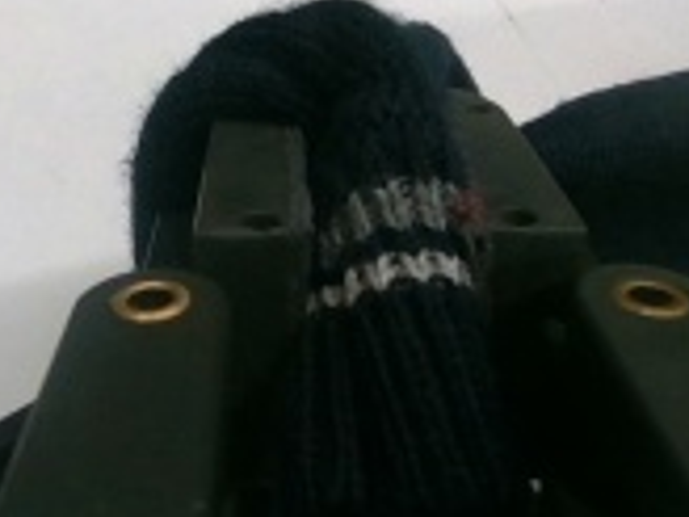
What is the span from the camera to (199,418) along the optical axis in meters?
0.06

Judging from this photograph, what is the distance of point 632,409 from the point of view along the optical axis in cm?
6.7

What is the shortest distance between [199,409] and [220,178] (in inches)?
1.36

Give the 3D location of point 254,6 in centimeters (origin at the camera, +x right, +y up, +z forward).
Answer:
(-2.4, 6.7, 23.8)

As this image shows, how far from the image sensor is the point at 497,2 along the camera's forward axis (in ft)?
0.83

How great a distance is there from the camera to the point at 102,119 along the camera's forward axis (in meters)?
0.21

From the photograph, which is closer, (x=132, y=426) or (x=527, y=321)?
(x=132, y=426)

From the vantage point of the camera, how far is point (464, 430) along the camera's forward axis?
8.1 cm

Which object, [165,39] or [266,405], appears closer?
[266,405]

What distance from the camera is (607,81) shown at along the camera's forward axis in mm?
241

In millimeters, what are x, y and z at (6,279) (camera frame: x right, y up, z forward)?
(-69, -4, 184)

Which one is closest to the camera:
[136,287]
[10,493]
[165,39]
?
[10,493]

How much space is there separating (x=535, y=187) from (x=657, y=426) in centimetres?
3.6

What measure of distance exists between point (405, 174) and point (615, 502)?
0.04 m

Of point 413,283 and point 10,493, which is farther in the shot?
point 413,283

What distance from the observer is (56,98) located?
0.695 feet

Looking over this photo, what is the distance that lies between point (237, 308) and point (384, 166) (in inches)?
0.91

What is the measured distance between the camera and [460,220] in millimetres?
90

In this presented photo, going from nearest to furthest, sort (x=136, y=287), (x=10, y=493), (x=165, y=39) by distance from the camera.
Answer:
(x=10, y=493) → (x=136, y=287) → (x=165, y=39)

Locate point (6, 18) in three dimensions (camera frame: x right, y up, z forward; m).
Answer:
(-0.085, 0.060, 0.223)

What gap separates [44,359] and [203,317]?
0.367ft

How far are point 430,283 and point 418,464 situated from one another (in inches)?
0.65

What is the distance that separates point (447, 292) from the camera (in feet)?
0.28
